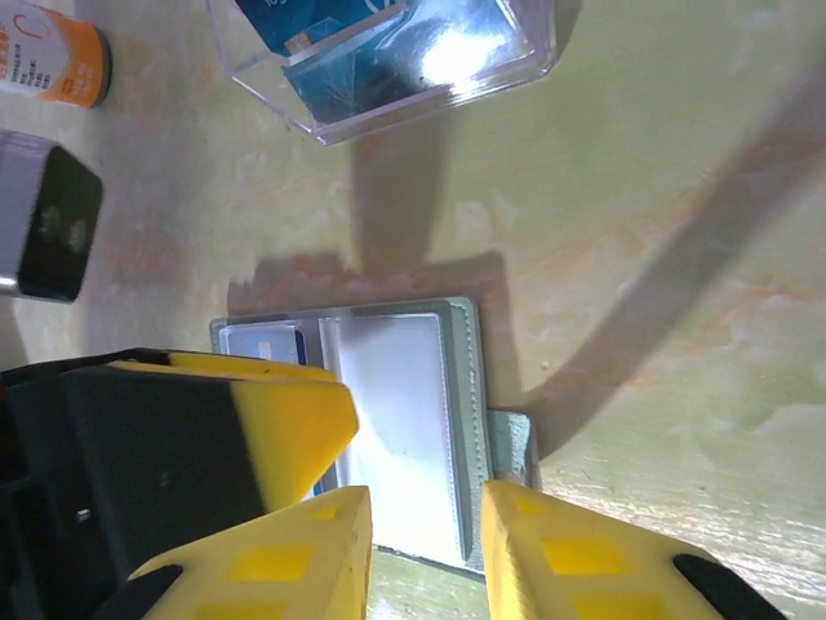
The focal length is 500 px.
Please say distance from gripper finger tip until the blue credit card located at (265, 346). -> 15.7cm.
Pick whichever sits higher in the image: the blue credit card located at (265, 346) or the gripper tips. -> The blue credit card located at (265, 346).
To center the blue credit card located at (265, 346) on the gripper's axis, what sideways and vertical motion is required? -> Left by 7.1cm / down by 4.0cm.
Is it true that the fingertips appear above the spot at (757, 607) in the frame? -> Yes.
